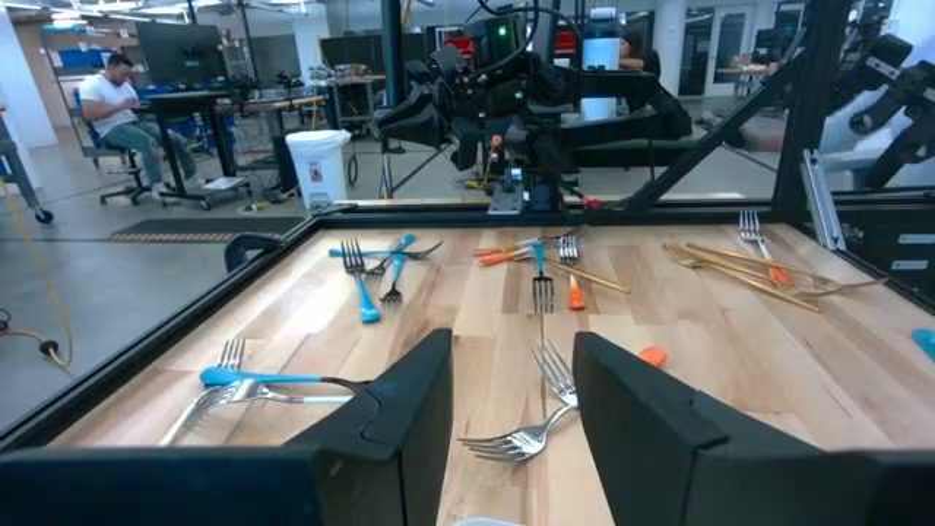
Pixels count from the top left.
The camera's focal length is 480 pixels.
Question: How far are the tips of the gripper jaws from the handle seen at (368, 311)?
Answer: 15.9in

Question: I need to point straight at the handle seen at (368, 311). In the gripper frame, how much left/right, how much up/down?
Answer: left by 4.7in, then down by 6.2in

